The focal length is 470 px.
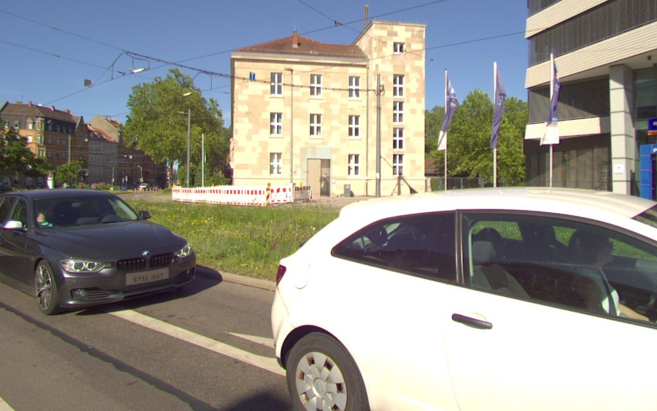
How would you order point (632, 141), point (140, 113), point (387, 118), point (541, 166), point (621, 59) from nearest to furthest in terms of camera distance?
point (621, 59) → point (632, 141) → point (541, 166) → point (387, 118) → point (140, 113)

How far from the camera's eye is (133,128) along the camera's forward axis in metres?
59.8

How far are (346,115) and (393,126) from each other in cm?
437

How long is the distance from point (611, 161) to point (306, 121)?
931 inches

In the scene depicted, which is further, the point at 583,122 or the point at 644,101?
the point at 583,122

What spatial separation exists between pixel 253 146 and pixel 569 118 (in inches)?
974

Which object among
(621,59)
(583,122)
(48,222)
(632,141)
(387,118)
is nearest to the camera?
(48,222)

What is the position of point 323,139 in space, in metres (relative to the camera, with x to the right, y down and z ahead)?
(-0.47, -5.86, 42.63)

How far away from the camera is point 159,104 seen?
64418 millimetres

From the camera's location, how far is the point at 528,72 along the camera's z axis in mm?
34975

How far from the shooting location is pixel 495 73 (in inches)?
908

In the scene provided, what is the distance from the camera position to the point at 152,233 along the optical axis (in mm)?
5978

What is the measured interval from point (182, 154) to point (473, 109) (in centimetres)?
4179

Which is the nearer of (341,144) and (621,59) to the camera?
(621,59)

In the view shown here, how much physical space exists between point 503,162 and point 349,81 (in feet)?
97.1

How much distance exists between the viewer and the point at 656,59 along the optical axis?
89.6 feet

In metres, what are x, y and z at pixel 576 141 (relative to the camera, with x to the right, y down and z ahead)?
(17.73, -4.42, 34.20)

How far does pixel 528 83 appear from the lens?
3482 cm

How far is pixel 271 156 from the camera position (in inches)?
1668

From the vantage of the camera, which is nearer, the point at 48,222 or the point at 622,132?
the point at 48,222

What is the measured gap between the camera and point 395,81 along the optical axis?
42.6 meters

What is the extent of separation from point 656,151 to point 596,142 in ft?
17.9

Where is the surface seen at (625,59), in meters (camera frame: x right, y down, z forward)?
(17.06, -8.17, 27.33)
